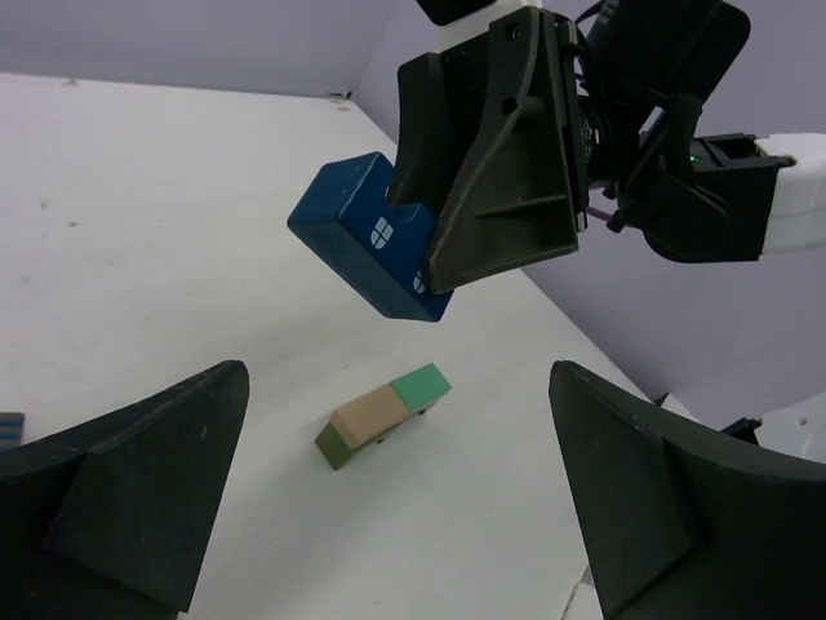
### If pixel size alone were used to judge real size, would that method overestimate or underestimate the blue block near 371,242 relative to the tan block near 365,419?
overestimate

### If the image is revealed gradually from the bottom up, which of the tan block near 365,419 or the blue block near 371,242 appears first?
the tan block

